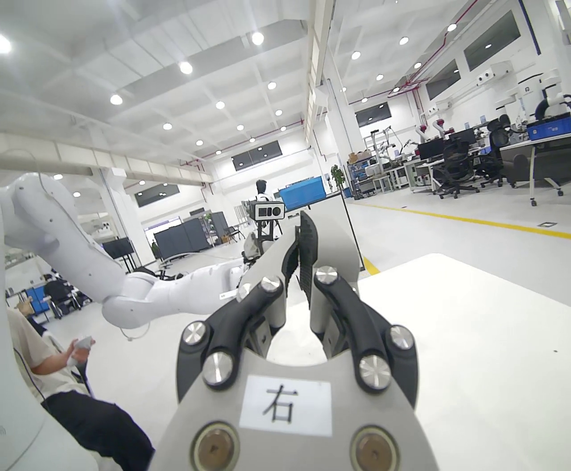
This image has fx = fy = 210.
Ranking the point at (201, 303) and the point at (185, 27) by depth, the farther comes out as the point at (185, 27).
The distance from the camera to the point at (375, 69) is 532 cm.
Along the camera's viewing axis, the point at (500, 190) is 326 cm out.
